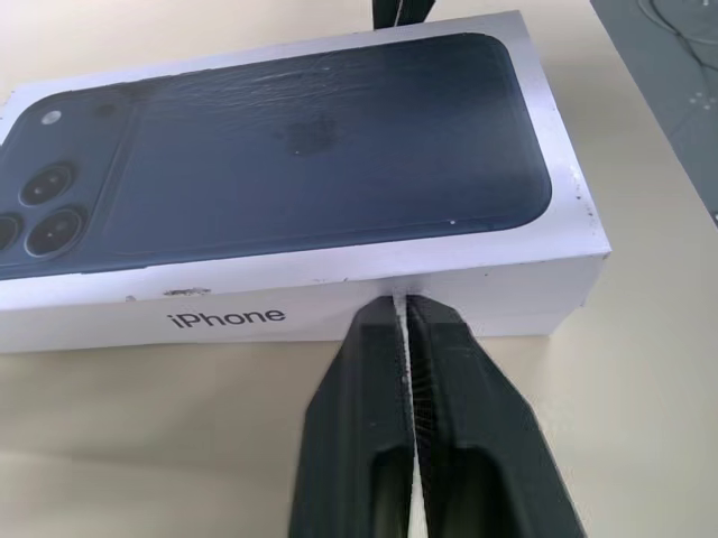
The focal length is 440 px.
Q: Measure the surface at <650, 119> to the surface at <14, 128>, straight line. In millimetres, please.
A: I get 231 millimetres.
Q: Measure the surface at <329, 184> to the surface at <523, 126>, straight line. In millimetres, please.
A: I get 49 millimetres.
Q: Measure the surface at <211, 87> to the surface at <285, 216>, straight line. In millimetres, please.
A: I get 59 millimetres.
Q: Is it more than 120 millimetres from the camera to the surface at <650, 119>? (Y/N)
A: Y
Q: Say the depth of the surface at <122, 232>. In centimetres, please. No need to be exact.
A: I'd say 11 centimetres.
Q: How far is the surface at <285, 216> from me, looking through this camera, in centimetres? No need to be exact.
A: The camera is 10 centimetres from the surface at <285, 216>.
